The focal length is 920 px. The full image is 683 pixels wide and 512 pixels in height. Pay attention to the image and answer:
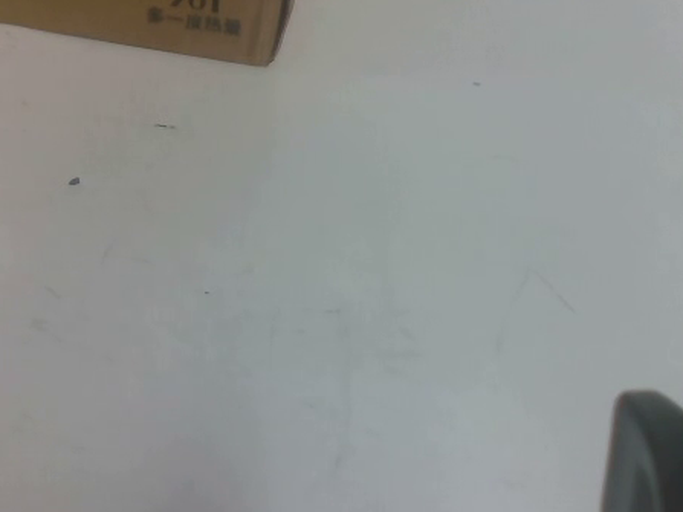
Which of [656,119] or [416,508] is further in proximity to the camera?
[656,119]

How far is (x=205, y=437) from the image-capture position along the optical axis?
0.908 ft

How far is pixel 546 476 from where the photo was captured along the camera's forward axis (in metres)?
0.285

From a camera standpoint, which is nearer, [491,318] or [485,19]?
[491,318]

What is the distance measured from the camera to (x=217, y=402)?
28.8 centimetres

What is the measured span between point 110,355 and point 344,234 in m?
0.104

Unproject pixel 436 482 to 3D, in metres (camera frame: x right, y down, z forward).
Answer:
(0.029, 0.068, 0.277)

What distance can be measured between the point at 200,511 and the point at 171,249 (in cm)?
11.0

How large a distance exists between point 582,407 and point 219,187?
0.160 metres

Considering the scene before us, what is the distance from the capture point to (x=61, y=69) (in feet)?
1.348

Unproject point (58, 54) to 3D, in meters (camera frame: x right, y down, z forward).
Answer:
(-0.126, -0.090, 0.419)

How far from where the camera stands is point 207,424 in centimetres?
28.1

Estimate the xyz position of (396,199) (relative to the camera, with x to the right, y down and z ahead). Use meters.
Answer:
(0.022, -0.023, 0.373)

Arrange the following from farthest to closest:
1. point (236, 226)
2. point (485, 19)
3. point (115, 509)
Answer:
point (485, 19)
point (236, 226)
point (115, 509)

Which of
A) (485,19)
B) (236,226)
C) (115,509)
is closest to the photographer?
(115,509)

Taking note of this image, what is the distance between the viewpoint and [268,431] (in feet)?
0.925

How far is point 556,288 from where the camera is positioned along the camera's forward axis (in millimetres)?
348

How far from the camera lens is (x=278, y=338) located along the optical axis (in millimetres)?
311

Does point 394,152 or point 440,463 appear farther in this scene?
point 394,152

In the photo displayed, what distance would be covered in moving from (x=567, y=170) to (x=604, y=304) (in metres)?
0.079

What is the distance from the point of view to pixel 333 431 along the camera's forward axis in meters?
0.286

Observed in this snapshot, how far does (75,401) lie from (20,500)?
37 millimetres
